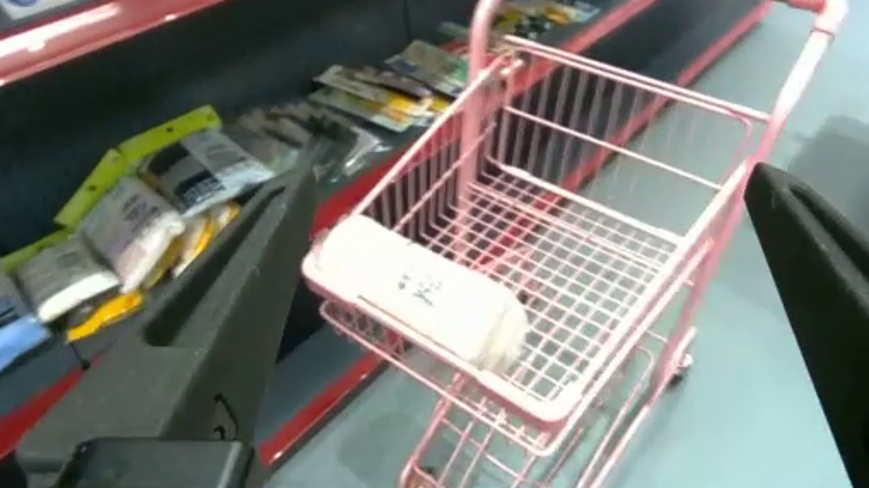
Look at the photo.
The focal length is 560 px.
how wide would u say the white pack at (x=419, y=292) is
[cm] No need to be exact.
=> 7 cm
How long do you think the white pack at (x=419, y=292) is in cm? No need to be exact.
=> 23 cm
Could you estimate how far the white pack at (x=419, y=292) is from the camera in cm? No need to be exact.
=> 53 cm
